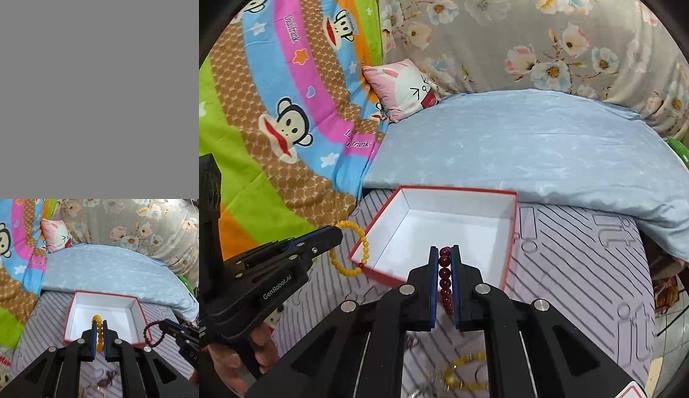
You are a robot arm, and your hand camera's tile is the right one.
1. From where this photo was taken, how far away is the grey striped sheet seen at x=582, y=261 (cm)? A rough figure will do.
23 cm.
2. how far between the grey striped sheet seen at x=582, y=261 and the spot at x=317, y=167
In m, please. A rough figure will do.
0.67 m.
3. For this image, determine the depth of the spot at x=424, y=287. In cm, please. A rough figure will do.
8 cm.
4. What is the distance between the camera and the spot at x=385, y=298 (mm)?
73 mm.
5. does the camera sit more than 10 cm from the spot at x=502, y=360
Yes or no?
No.
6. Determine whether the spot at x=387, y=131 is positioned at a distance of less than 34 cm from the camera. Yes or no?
No.
